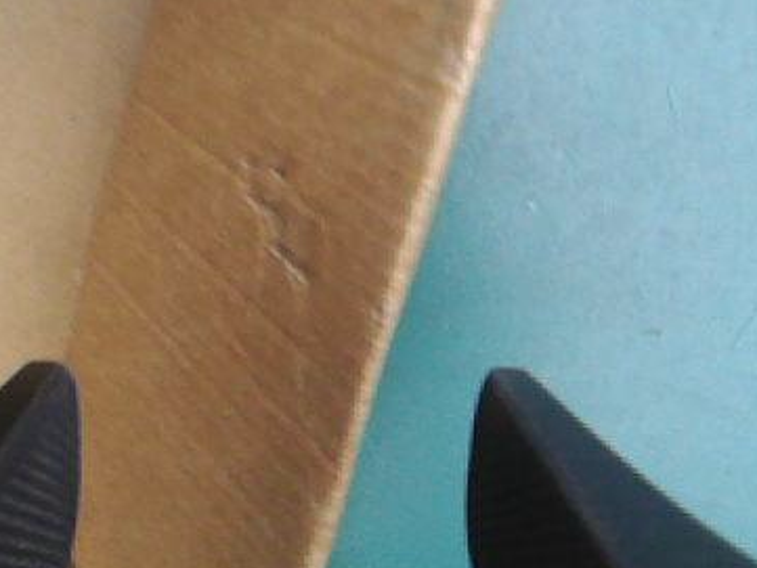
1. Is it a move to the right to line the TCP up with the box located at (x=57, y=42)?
No
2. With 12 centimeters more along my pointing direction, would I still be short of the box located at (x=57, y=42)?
Yes
